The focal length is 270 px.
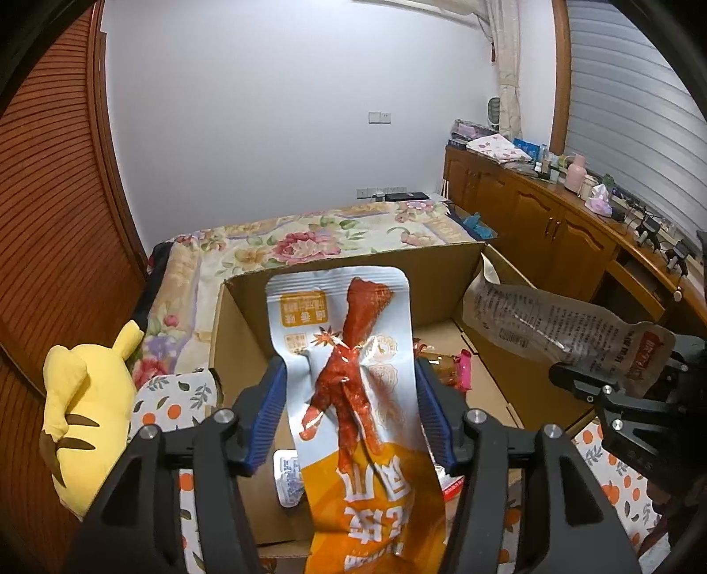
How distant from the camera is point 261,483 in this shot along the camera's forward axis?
0.171m

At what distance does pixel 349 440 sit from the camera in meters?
0.105

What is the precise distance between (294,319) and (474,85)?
246.8cm

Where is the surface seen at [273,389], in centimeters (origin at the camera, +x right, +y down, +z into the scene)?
(-2.9, 3.6, 9.5)

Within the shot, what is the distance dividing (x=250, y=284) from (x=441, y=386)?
8.60 inches

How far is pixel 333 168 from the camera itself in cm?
185.5

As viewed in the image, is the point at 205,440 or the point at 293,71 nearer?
the point at 205,440

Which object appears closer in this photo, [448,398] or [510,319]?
[448,398]

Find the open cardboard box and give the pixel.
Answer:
(354, 261)

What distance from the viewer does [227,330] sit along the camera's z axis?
0.221m

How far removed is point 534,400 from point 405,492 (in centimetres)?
22.6

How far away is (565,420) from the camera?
182 millimetres

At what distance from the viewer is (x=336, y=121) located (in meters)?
1.622

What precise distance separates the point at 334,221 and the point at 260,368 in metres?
1.038

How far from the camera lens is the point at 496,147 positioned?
1444mm

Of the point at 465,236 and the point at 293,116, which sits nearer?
the point at 465,236

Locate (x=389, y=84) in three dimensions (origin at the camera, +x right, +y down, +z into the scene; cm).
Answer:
(27.2, -149.1, 150.5)

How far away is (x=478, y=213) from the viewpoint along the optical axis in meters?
1.786
